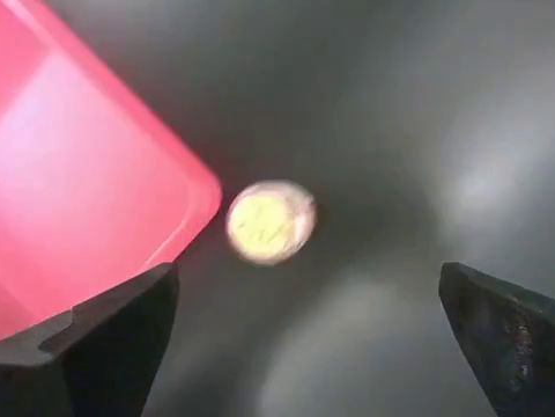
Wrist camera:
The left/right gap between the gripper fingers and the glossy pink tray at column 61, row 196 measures 16.1cm left.
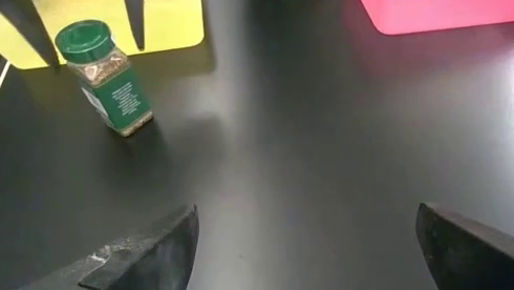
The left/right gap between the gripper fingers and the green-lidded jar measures 17.0cm left.
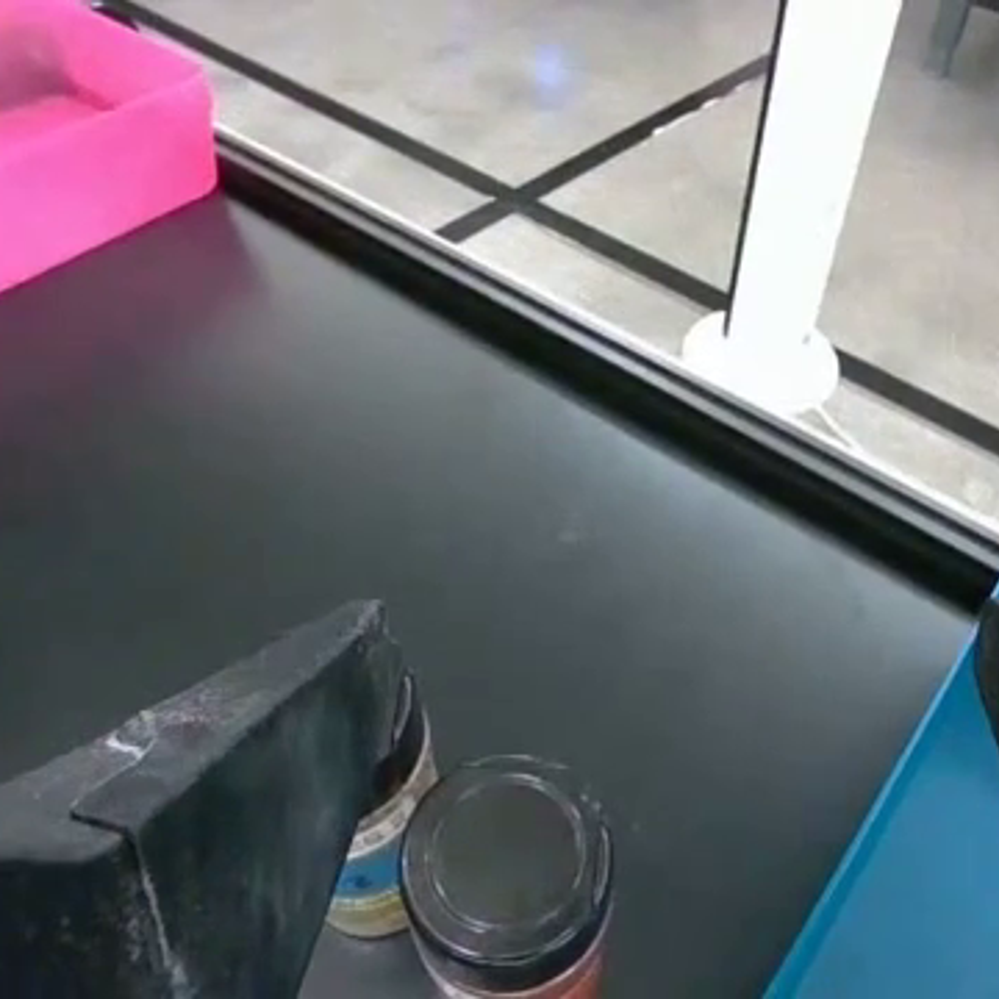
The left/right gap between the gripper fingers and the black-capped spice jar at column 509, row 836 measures 3.3cm left.
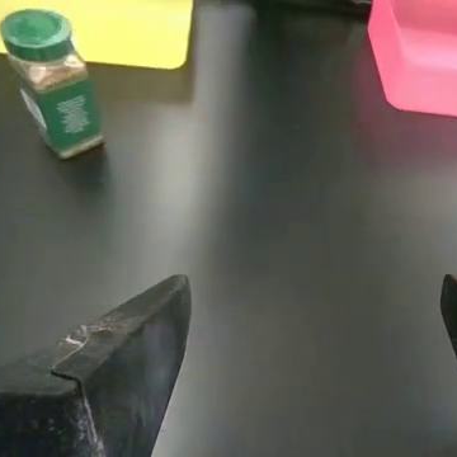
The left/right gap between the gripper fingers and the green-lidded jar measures 17.8cm left.
